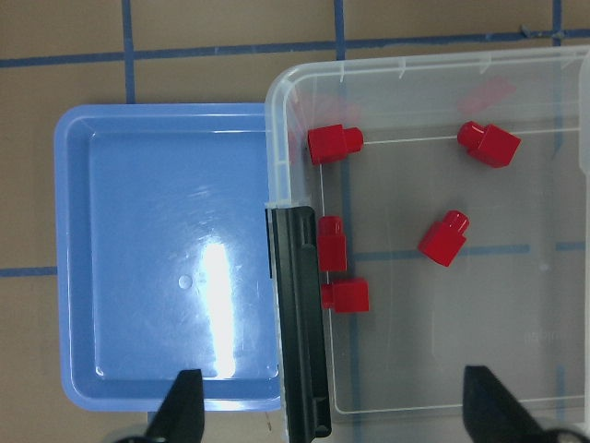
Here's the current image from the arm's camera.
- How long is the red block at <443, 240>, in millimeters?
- 57mm.
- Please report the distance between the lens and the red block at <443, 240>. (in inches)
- 17.5in.
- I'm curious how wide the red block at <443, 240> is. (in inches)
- 1.5in.
